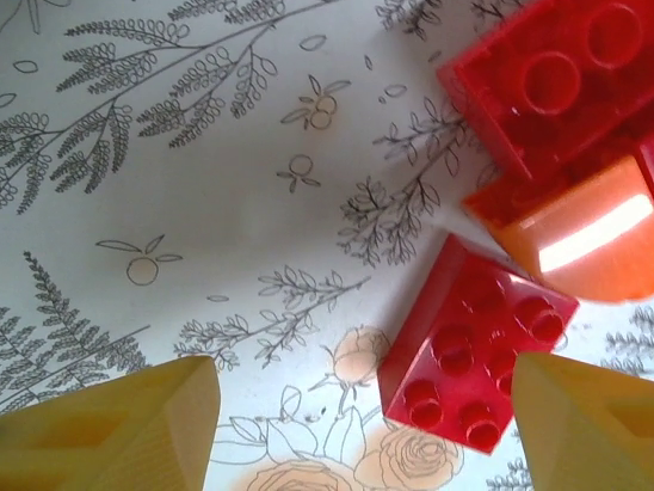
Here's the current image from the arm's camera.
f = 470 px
(1) Would cropping away the right half of this picture keep the orange curved lego at pixel [585, 231] in view?
Solution: no
(2) Pulling a string tight with the red lego at pixel [444, 376] as the anchor and the orange curved lego at pixel [585, 231] as the far end, which way does it stretch in the image, right or left?
Solution: right
